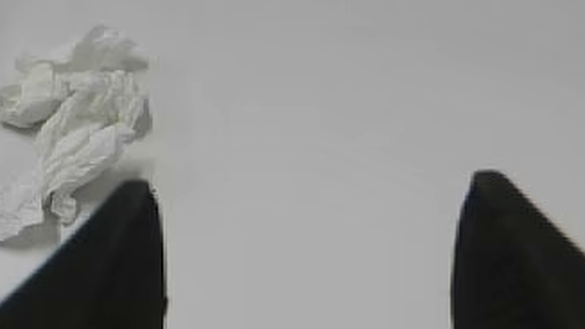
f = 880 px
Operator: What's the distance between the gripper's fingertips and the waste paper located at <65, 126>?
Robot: 26.7 cm
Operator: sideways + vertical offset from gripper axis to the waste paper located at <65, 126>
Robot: 10.0 cm to the left, 10.1 cm down
